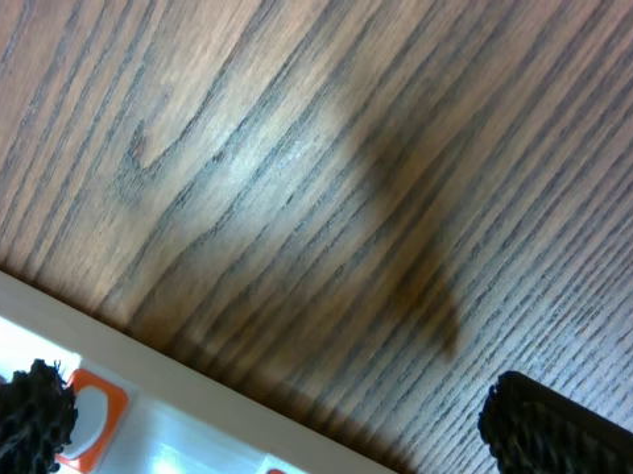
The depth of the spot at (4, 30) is 0.106 m.
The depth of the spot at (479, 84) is 0.102 m.
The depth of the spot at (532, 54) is 0.100 m.
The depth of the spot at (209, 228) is 0.113 m.
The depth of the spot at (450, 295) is 0.112 m.
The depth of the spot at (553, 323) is 0.112 m.
